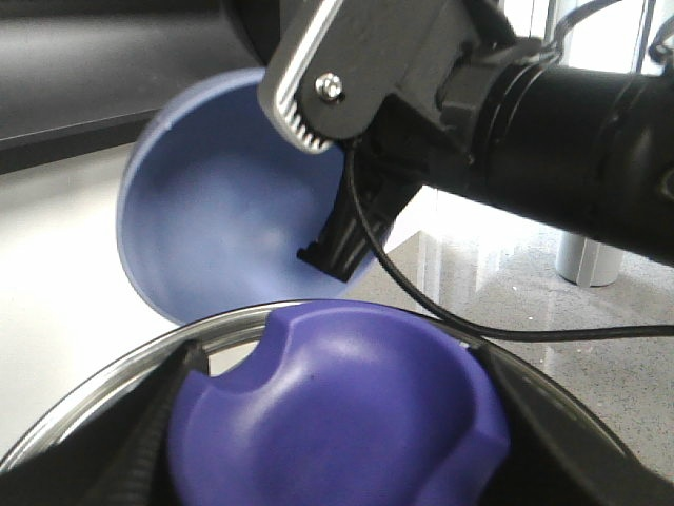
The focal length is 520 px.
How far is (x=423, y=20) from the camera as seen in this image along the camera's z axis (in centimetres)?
14.9

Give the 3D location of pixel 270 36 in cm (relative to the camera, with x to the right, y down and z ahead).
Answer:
(-6.1, -17.7, 47.2)

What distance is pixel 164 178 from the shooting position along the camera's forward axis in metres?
0.240

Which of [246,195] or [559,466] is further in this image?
[246,195]

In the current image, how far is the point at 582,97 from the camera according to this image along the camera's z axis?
161 millimetres

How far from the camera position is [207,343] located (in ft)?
0.592

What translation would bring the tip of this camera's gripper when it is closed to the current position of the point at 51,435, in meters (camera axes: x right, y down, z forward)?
(-0.082, 0.025, 0.034)

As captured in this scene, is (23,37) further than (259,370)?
Yes

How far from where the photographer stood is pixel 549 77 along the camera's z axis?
0.557 feet

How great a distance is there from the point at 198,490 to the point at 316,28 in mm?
112

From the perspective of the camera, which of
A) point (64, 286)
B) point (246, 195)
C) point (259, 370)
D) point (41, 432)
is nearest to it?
point (259, 370)

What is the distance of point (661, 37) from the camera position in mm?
170

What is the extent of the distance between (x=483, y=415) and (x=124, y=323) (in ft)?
1.493

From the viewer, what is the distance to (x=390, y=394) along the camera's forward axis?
9.4 centimetres

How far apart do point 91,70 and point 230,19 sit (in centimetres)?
14.9

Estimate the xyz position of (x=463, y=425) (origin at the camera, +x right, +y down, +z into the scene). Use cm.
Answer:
(2.1, 3.3, 8.9)

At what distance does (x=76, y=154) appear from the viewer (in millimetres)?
362

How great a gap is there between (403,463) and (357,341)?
23mm

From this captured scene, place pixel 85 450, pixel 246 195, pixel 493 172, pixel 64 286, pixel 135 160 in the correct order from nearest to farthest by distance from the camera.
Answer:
1. pixel 85 450
2. pixel 493 172
3. pixel 135 160
4. pixel 246 195
5. pixel 64 286

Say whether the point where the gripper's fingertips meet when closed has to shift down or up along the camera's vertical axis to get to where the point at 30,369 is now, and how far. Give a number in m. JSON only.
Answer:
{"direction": "down", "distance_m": 0.077}

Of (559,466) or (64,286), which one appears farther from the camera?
(64,286)

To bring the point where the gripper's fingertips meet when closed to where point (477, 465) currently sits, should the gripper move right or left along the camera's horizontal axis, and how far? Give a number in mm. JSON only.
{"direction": "right", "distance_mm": 23}

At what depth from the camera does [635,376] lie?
59.4 cm

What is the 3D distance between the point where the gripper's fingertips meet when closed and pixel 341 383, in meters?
0.023

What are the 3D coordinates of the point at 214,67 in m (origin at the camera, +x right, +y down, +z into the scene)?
(-0.106, -0.140, 0.448)

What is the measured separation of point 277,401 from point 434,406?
0.028 metres

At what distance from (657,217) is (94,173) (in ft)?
1.311
